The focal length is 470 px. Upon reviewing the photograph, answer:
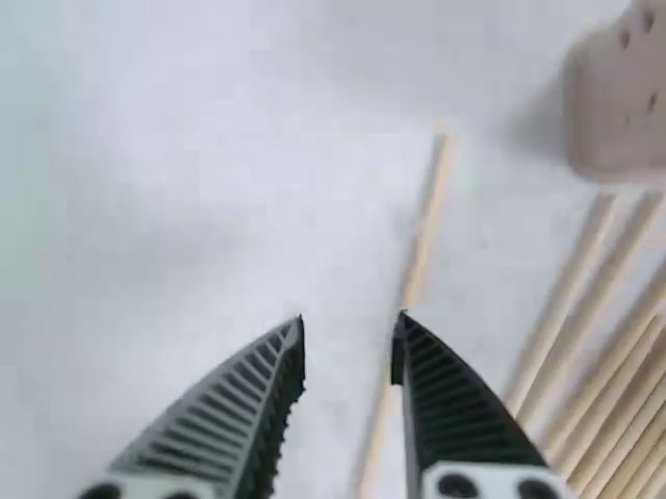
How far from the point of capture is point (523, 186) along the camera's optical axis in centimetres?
22.6

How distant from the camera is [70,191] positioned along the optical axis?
27.0 centimetres

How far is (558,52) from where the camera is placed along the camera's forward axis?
222 millimetres

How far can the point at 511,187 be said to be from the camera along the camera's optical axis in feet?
0.744

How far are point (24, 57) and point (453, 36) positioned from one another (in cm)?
24.6

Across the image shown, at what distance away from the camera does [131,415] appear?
260 mm

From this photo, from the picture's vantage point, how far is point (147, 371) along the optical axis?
0.849ft

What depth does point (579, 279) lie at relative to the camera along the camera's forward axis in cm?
22.0

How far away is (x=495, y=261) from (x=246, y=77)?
0.162 m

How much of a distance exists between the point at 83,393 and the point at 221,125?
6.63 inches

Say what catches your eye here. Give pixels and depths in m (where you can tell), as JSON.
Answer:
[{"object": "loose chopsticks", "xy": [575, 331], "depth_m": 0.220}, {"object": "white table", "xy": [156, 187], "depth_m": 0.262}, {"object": "single chopstick", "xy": [425, 217], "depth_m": 0.234}, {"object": "basket", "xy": [624, 94]}]

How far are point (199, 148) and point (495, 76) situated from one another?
0.158 m

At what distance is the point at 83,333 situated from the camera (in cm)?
26.5

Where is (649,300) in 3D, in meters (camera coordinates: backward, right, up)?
(-0.214, 0.144, -0.022)

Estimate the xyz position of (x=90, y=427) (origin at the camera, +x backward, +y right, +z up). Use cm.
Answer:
(-26.4, -13.7, -9.9)
